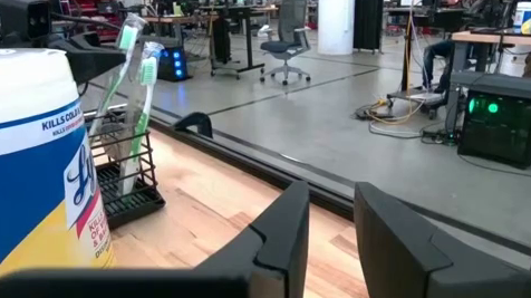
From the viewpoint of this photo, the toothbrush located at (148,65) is 39 cm away.
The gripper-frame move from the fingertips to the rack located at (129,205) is 21 cm left, 18 cm down and 28 cm forward.
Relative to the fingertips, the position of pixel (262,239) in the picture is lower.
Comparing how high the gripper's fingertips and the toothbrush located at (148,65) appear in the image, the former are lower.
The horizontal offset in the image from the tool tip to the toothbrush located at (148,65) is 17 cm left.
